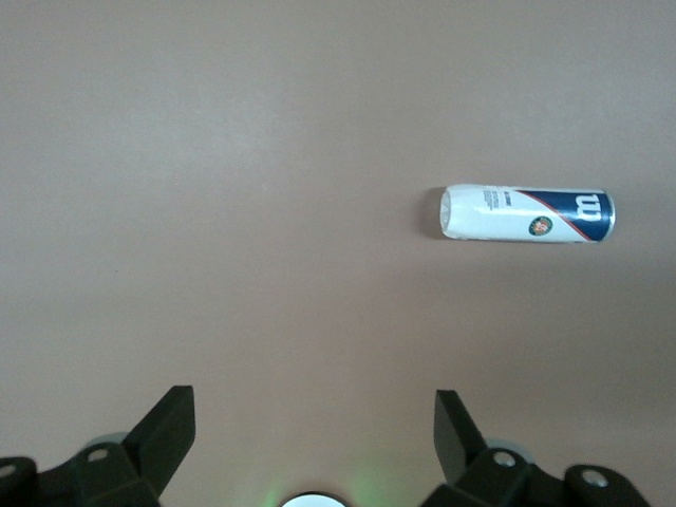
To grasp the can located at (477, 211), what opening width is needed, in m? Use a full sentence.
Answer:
A gripper closing on the can located at (477, 211) needs an opening of about 0.070 meters.
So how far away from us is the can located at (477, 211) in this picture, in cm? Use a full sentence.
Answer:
The range from the camera to the can located at (477, 211) is 53.3 centimeters.
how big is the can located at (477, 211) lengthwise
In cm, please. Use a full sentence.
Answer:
The longest visible dimension of the can located at (477, 211) is 22.3 centimeters.
